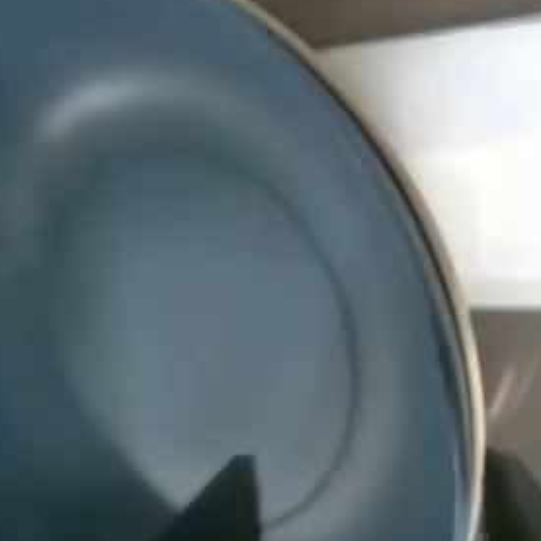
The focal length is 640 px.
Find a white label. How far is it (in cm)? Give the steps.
Location: (497, 163)
Edge pixels: (464, 28), (472, 305)
Apparent span = √((472 − 464)² + (305 − 28)²) = 277 px
Actual span ≈ 7.2 cm
Distance from the camera = focal length × actual span / apparent span = 640 × 7.2 / 277 = 16.6 cm
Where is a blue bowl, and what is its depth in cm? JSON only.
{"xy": [127, 299], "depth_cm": 20.8}
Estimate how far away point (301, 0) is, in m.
0.172
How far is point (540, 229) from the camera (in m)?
0.161
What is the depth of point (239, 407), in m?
0.200
